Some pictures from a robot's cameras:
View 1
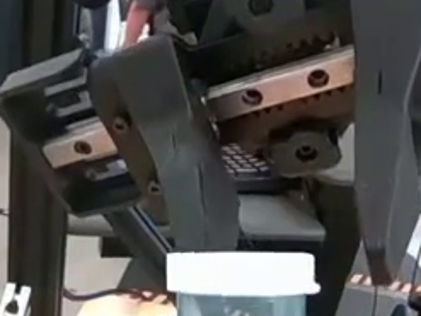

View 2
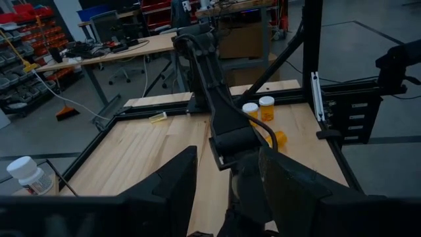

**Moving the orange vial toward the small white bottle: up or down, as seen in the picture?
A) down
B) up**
A) down

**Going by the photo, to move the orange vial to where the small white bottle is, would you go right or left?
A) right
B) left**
B) left

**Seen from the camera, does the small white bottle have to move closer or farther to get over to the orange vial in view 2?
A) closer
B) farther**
B) farther

